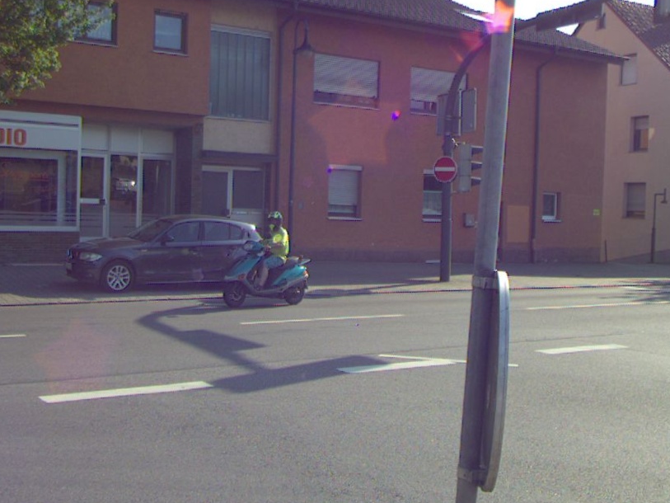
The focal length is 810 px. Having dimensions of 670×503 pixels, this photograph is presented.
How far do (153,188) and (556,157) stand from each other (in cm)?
1420

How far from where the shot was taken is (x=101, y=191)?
20.5m

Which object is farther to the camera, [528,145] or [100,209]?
[528,145]

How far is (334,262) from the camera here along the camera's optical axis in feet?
70.4

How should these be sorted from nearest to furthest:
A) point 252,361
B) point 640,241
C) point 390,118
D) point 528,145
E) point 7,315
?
point 252,361
point 7,315
point 390,118
point 528,145
point 640,241

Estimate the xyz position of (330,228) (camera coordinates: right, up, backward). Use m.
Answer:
(-0.19, 0.63, -23.46)

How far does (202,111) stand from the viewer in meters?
21.0

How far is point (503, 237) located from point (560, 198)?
9.86 feet

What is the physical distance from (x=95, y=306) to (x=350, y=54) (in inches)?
530

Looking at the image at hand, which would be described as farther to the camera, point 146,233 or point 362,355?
point 146,233

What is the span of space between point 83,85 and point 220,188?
183 inches

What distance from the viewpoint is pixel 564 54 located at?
28.7m

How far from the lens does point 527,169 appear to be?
28.0 metres

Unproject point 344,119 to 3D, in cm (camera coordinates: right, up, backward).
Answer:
(22, 367, -2346)

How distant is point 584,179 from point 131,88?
17.2 metres

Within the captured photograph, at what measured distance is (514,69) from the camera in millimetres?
27345

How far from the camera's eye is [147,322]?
10555 mm

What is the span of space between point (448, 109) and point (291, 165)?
474 cm

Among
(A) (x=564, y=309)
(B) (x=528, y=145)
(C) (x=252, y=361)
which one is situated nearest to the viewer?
(C) (x=252, y=361)

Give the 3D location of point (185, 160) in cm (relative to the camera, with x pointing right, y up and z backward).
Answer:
(-394, 229, -2085)

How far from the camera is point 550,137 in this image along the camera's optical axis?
1124 inches

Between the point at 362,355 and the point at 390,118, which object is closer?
the point at 362,355

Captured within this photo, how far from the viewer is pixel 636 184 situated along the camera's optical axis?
3461cm
